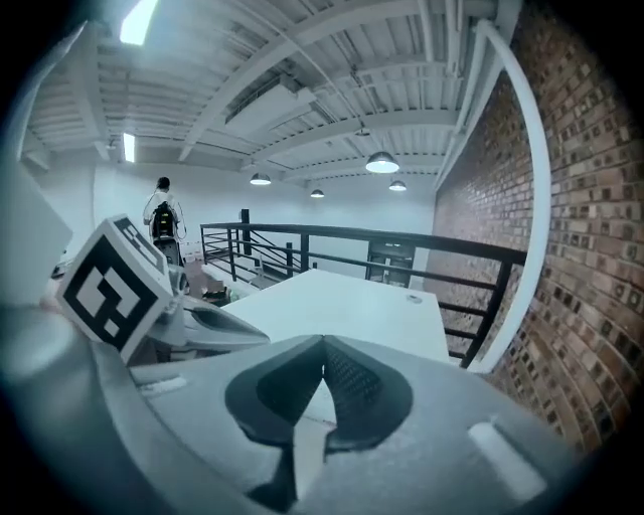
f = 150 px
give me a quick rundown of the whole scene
Fisheye view over dark gripper fingers toward a mostly clear white table, with a black railing behind it and a brick wall on the right. A cube with black-and-white markers sits at the left, and a person wearing a dark backpack stands further back. Dome-shaped lamps hang from a white ceiling with exposed beams and pipes.
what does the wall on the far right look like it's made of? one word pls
Brick
Guess how far the surface at (x=317, y=261) is from the lens. Use m. Leave out the unit.
7.02
Estimate the real-world distance between the bare tabletop at (x=352, y=303) and the surface at (x=428, y=173). Use m. Leave out the unit.
6.24
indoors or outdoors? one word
Indoors
Estimate how far from the lens the bare tabletop at (x=352, y=303) is. Use m. Leave out the unit.
0.50
